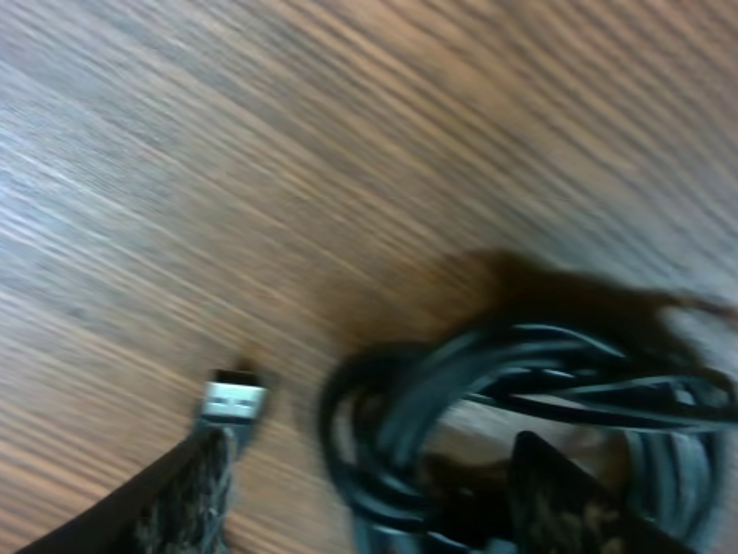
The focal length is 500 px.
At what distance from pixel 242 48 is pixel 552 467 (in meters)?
0.088

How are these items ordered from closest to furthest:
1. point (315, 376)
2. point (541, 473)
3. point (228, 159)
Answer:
point (541, 473) → point (228, 159) → point (315, 376)

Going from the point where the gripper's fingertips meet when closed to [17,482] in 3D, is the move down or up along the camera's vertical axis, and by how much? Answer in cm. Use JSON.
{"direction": "down", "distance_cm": 2.6}

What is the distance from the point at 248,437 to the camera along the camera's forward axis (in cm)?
13.1

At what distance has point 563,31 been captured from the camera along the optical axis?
8.6 cm

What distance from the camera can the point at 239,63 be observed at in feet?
0.296

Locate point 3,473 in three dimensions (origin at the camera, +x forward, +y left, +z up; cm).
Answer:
(14.3, 10.5, -5.7)

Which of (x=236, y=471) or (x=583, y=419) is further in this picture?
(x=236, y=471)

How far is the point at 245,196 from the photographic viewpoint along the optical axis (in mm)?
102

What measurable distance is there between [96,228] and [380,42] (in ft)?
0.230

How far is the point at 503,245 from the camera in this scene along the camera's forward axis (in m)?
0.105

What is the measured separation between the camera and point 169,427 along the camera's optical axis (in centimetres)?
13.3

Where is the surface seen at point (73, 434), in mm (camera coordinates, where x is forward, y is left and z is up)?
(135, 80, -43)

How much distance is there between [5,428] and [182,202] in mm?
88

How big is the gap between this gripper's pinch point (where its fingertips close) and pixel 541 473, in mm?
32

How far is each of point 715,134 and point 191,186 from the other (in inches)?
4.05

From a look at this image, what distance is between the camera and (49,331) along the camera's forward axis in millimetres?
119

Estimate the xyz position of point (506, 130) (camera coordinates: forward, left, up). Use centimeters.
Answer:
(9.4, -2.6, 2.8)

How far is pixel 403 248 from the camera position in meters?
0.106

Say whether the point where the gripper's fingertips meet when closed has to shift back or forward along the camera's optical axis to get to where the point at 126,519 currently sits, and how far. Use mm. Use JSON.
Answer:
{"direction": "back", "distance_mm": 35}

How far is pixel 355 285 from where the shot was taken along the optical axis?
0.111m

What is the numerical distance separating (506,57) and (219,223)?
2.55 inches

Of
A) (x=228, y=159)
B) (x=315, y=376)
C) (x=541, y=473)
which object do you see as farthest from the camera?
(x=315, y=376)

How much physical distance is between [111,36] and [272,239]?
47 millimetres

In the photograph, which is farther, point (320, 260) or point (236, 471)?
point (236, 471)

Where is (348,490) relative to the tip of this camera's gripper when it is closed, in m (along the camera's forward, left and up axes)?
(0.028, 0.005, -0.019)

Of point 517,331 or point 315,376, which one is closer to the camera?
point 517,331
